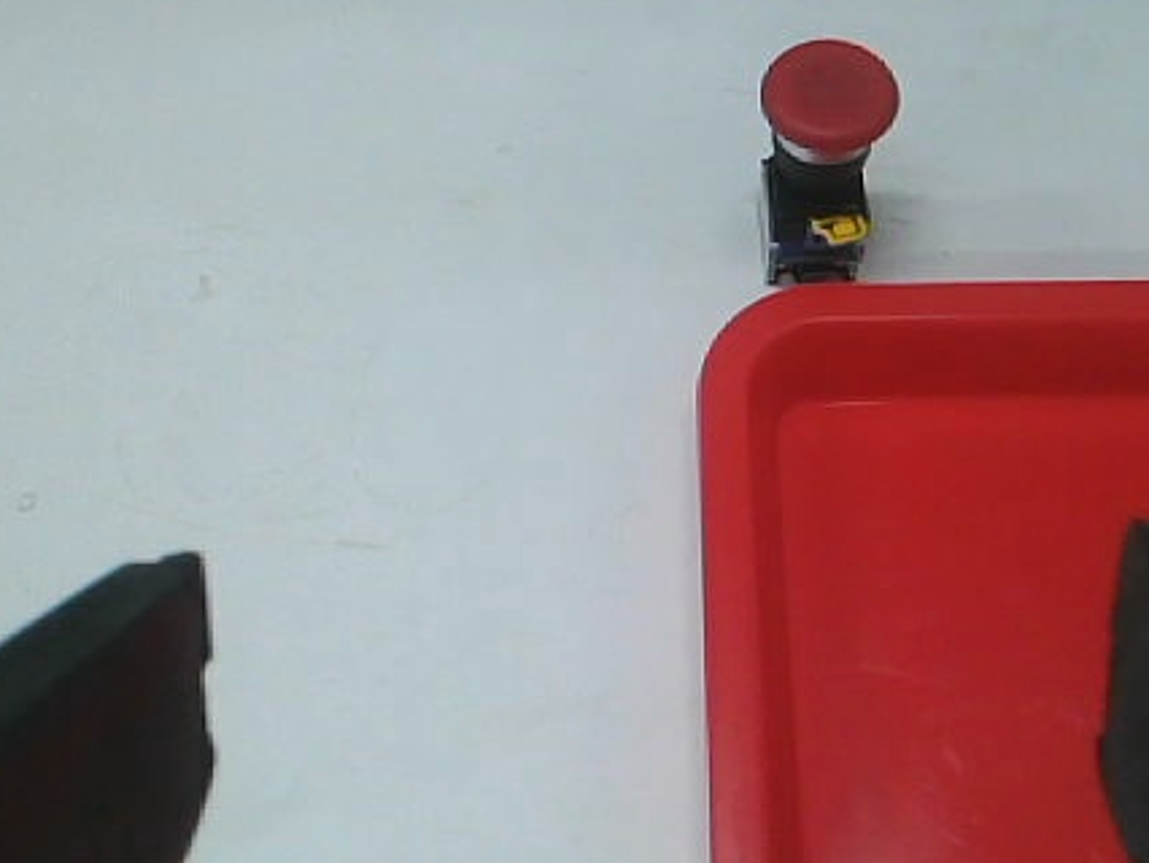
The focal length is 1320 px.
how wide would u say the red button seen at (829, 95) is I'd say 3.8 centimetres.
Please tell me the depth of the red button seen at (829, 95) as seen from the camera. That's 37.0 centimetres.
